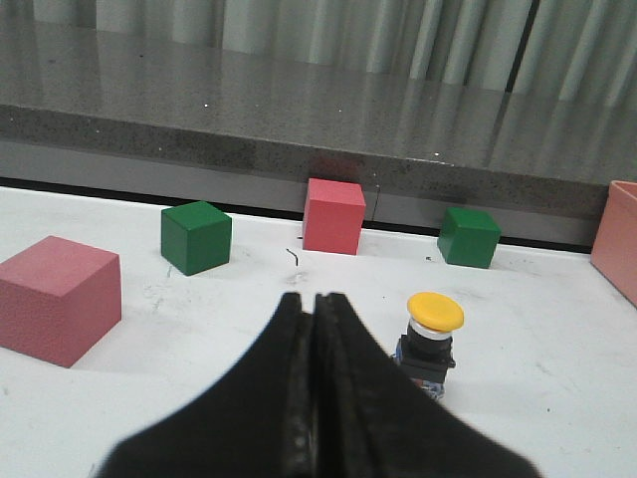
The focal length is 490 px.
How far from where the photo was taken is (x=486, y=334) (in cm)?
43.5

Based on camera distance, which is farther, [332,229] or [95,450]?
[332,229]

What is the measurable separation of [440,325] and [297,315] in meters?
0.229

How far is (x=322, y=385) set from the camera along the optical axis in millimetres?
96

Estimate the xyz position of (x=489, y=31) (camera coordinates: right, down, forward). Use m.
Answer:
(0.392, -0.427, 1.134)

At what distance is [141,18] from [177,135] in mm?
719

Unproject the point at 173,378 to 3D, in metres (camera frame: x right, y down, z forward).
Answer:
(-0.100, 0.111, 0.337)

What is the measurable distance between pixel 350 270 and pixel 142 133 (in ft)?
0.890

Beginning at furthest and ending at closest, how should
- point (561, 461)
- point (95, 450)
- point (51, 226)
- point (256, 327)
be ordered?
point (51, 226)
point (256, 327)
point (561, 461)
point (95, 450)

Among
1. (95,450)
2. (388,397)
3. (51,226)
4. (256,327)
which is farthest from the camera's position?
(51,226)

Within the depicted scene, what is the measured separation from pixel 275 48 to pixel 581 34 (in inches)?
27.76

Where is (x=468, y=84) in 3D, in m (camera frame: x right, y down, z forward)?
(0.364, -0.324, 1.199)

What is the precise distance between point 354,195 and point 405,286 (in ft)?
0.359

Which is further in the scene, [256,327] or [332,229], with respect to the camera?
[332,229]

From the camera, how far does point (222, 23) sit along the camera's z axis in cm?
113.5

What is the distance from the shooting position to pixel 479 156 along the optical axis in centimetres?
60.3

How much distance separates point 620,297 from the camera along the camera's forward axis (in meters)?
0.526

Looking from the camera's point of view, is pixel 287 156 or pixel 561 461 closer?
pixel 561 461

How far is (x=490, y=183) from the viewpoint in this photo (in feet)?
1.866

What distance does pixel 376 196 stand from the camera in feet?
1.897

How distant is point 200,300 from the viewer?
16.54 inches

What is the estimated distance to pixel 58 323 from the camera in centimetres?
31.6

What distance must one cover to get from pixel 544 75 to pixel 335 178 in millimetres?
853
